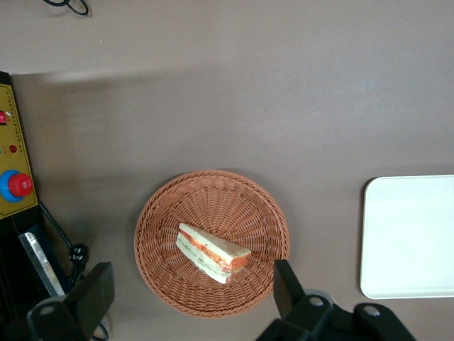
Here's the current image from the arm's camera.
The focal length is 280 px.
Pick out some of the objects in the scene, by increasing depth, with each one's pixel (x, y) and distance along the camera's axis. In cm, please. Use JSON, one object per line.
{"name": "wrapped sandwich", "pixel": [220, 258], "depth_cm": 47.0}
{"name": "yellow control box", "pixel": [18, 194], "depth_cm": 49.0}
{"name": "brown wicker basket", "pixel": [230, 206], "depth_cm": 55.5}
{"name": "white tray", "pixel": [408, 244], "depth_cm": 57.3}

